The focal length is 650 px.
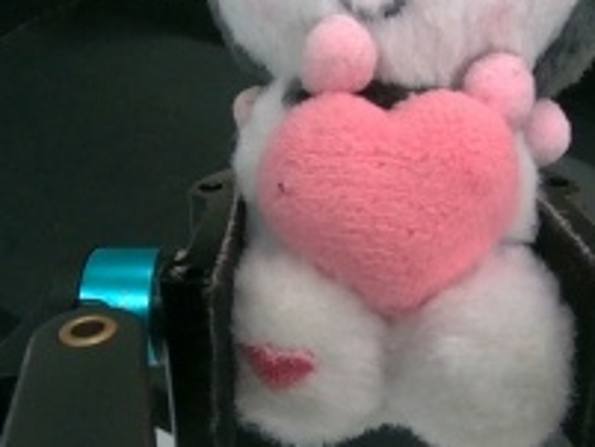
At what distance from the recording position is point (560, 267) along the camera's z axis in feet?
0.28

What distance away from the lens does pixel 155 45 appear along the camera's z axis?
0.25 meters

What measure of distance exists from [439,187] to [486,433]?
31 millimetres

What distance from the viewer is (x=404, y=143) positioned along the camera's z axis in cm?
7.6

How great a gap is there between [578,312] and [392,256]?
0.082 feet

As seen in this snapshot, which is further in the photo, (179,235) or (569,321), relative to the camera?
(179,235)

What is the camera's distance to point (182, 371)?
77mm

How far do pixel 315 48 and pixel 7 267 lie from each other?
0.565 feet

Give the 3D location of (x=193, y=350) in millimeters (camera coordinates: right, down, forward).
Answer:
(-12, 15, 76)

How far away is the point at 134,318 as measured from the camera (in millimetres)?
73

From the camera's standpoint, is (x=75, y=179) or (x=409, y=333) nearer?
(x=409, y=333)

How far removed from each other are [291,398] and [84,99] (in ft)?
0.64

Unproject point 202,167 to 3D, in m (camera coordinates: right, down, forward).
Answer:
(-0.033, -0.020, 0.226)

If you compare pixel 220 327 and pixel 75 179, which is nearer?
pixel 220 327

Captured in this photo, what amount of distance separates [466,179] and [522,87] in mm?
16

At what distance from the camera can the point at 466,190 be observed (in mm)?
77

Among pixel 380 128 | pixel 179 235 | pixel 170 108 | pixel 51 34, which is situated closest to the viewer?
pixel 380 128

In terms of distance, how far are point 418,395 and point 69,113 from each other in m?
0.20

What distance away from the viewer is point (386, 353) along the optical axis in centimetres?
8.2

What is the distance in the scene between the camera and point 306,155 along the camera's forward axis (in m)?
0.08

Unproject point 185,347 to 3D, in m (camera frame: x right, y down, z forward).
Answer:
(-0.013, 0.014, 0.076)

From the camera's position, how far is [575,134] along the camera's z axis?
8.30 inches

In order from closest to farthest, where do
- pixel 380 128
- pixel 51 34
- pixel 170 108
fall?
pixel 380 128 < pixel 170 108 < pixel 51 34
